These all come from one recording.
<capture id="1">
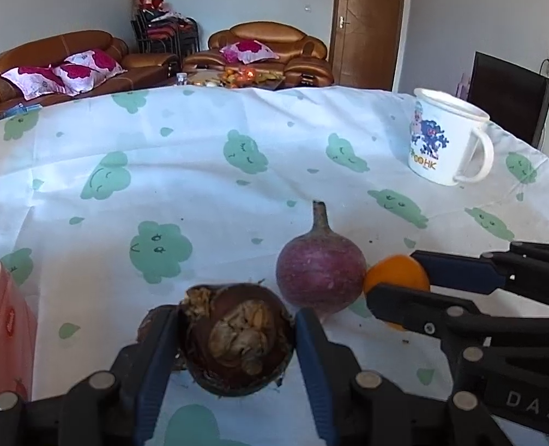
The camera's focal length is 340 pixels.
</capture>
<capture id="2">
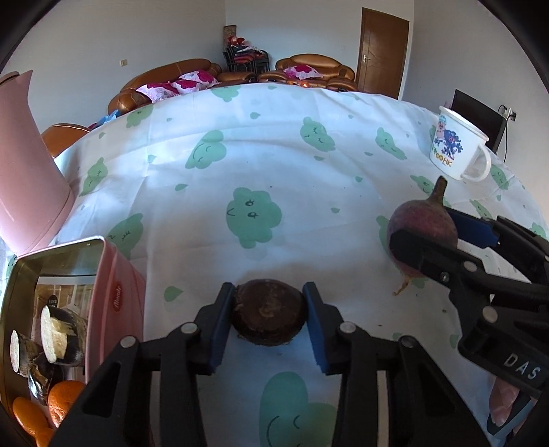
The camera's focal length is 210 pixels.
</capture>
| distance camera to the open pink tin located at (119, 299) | 0.091 m |
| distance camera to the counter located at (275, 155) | 0.222 m |
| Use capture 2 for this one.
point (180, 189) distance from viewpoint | 0.193 m |
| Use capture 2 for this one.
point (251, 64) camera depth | 2.719 m |
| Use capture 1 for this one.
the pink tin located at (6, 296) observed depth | 0.123 m |
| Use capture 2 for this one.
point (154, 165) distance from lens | 0.224 m |
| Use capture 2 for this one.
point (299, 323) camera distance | 0.095 m |
